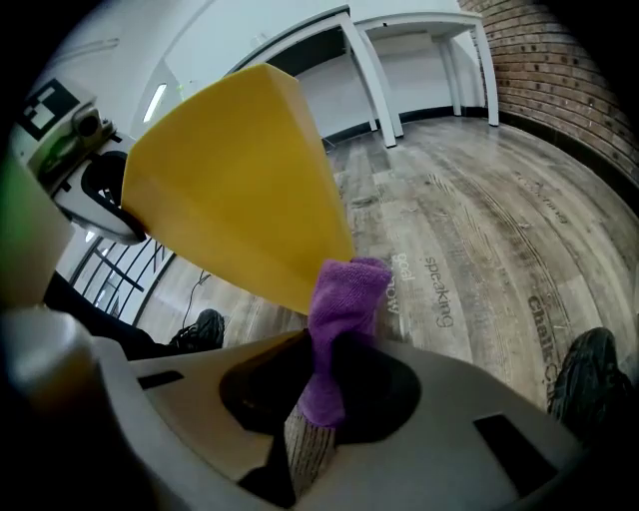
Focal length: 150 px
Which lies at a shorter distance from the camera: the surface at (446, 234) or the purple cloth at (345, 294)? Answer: I'd say the purple cloth at (345, 294).
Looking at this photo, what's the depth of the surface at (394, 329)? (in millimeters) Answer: Around 196mm.
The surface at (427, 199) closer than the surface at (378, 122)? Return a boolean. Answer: true
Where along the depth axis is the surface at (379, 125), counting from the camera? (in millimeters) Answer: Close to 1061mm.
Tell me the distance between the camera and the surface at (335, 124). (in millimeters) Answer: About 1122mm from the camera.
